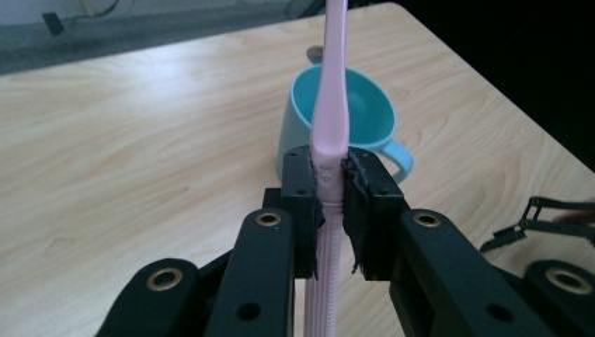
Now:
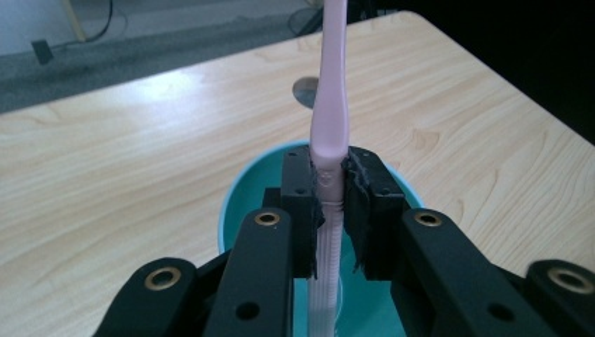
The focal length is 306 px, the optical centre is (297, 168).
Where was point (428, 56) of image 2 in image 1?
[406, 38]
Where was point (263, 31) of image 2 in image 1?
[261, 16]
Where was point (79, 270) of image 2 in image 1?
[181, 148]
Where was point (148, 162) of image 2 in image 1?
[212, 92]
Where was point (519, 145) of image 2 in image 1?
[467, 103]
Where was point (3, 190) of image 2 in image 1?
[125, 101]
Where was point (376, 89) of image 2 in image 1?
[366, 58]
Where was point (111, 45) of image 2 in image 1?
[119, 21]
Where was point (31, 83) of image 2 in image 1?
[45, 53]
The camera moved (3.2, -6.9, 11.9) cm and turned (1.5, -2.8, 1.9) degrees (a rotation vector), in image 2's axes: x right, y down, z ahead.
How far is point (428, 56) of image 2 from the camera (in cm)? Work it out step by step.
Match in image 1: (406, 38)
Lens distortion: small
With the camera's turn undone = (406, 38) rotated by (-1.5, 2.8, -1.9) degrees = (418, 41)
Disparity in y = 41 - 56 = -15 px
Pixels from centre = 41 - 168 = -127 px
Depth = (focal length * move down - pixels from centre * move ahead) / disparity = (306 * (-6.9) - (-127) * 11.9) / (-15) = (-2111.4 - (-1511.3)) / (-15) = -600.1 / (-15) = 40.0 cm
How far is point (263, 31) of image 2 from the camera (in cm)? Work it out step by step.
Match in image 1: (261, 16)
Lens distortion: small
With the camera's turn undone = (261, 16) rotated by (-1.5, 2.8, -1.9) degrees = (272, 28)
Disparity in x = 272 - 263 = 9 px, too small to triangulate
Depth by eye ~ 145.1 cm
